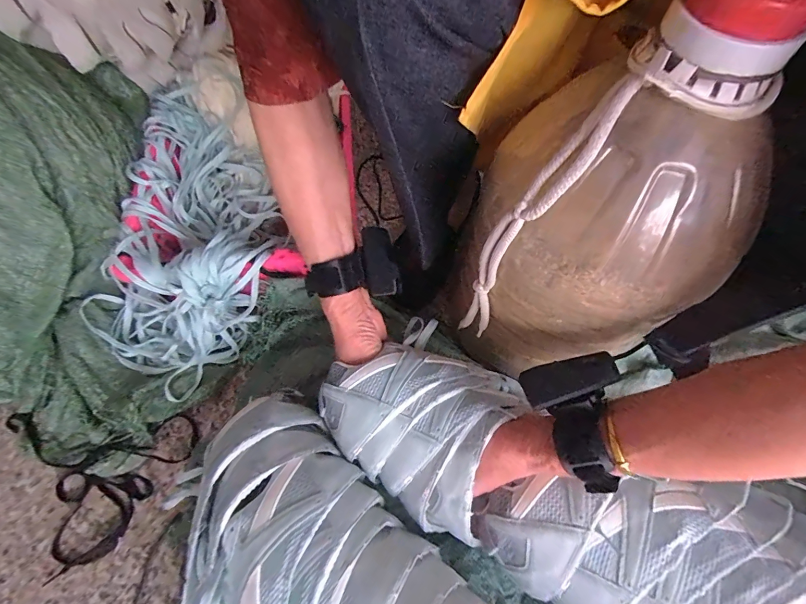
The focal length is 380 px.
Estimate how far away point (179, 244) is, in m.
0.455
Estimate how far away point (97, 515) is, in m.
0.418
